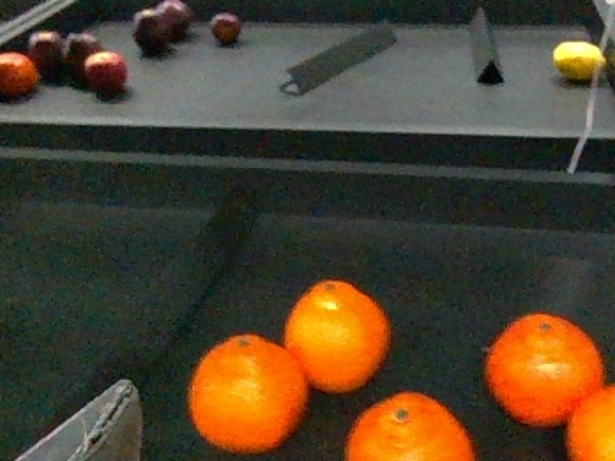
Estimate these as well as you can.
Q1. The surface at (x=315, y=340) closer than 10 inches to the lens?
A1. No.

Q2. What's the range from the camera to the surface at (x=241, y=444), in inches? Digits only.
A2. 22.3

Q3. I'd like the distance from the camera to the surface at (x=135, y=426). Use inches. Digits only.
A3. 3.9

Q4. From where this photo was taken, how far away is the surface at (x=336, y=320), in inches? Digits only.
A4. 24.2

